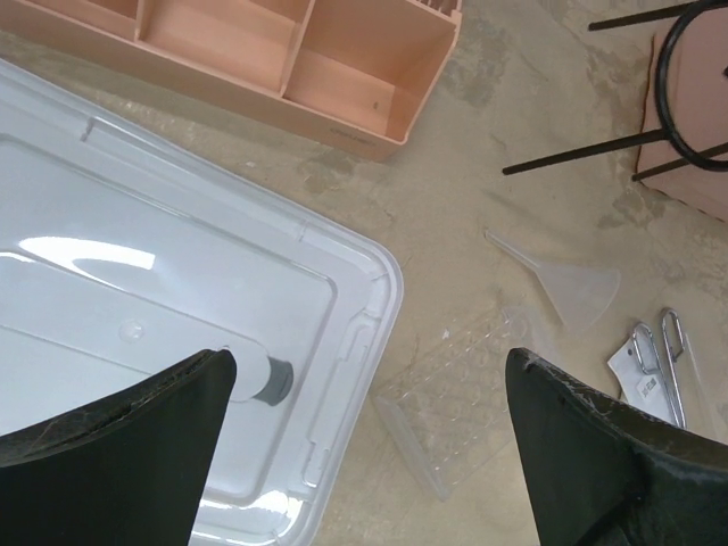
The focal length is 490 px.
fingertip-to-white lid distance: 19.8 cm.
